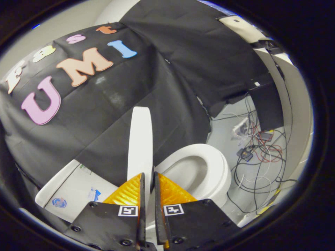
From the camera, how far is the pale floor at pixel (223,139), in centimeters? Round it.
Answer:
about 93cm
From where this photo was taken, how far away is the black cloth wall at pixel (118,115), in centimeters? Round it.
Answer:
about 67cm
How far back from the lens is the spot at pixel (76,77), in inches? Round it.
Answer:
about 19in
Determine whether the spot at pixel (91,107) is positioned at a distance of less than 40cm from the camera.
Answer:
no
